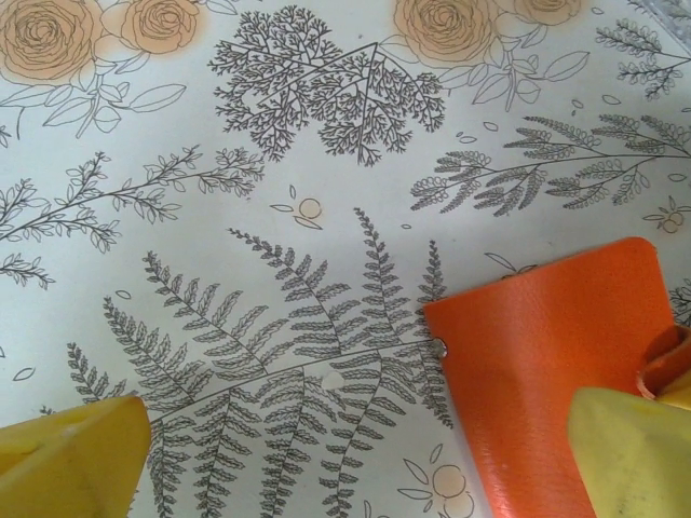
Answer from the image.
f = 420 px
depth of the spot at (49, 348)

13.5 cm

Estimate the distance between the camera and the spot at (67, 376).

13.4 cm

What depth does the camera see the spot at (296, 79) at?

15.2 cm

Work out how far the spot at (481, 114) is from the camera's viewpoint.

15.3 cm

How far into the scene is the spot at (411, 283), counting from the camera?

14.3 cm

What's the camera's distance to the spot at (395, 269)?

14.3 cm

